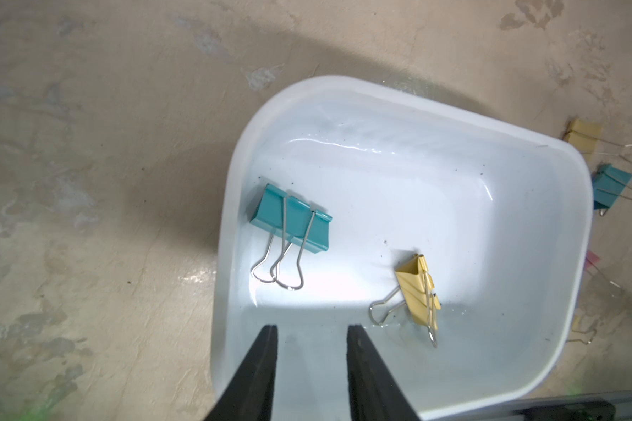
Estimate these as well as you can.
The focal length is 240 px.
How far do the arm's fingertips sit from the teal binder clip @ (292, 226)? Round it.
0.07 meters

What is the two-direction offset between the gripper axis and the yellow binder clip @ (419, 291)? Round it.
right 0.08 meters and down 0.06 meters

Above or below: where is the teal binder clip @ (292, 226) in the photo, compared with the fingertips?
above

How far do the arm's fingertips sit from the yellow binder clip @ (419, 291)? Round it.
0.13 meters

